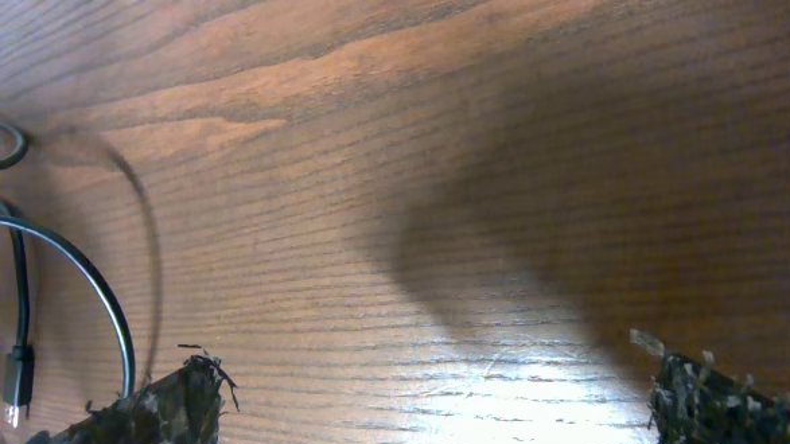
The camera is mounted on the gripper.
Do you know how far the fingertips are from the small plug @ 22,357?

Approximately 26.6 centimetres.

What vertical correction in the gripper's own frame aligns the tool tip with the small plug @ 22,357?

Down: 8.6 centimetres.

